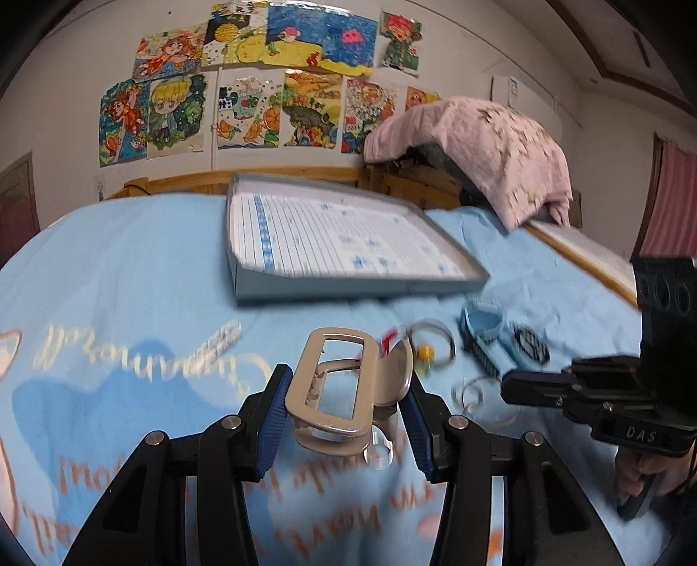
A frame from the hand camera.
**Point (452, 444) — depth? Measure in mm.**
About 67 millimeters.

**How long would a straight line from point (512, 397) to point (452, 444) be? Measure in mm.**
About 96 millimeters.

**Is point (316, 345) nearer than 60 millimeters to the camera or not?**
No.

